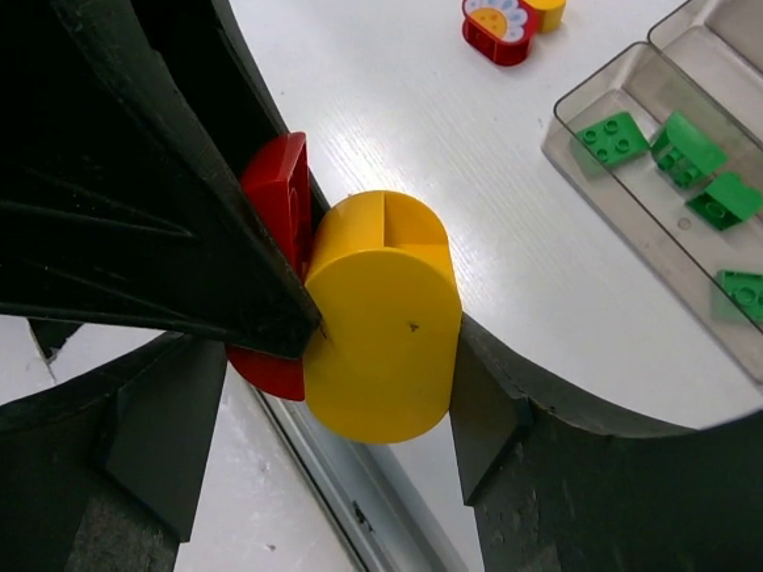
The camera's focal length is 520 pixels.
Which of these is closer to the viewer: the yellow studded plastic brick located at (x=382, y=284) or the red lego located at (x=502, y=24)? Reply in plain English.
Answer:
Of the yellow studded plastic brick located at (x=382, y=284) and the red lego located at (x=502, y=24), nearest the camera position is the yellow studded plastic brick.
